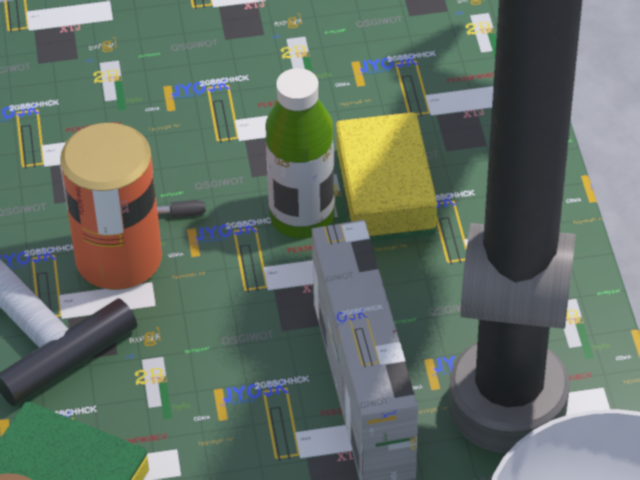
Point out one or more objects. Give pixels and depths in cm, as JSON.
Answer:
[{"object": "can", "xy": [111, 205], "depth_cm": 162.3}, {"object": "plug", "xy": [183, 208], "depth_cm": 174.0}]

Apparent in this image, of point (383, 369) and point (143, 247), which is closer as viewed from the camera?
point (383, 369)

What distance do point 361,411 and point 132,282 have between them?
26.0 centimetres

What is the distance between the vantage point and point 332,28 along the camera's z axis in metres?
1.880

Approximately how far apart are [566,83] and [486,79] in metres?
0.479

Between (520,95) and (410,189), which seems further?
(410,189)

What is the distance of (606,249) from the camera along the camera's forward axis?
1.720 m

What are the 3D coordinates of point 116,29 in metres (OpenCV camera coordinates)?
(-0.171, -0.177, 1.884)

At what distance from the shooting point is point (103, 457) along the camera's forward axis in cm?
157.1

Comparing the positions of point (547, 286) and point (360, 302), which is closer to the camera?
point (547, 286)

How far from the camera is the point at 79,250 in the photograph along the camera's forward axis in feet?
5.512

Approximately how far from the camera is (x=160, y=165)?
178.4 cm

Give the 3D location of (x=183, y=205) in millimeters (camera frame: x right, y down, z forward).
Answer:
(-106, -27, 1740)

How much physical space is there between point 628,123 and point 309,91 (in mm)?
1388

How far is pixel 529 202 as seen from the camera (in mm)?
1425

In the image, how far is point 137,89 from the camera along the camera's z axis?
6.032ft

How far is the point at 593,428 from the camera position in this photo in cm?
155.5

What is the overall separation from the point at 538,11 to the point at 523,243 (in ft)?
0.641
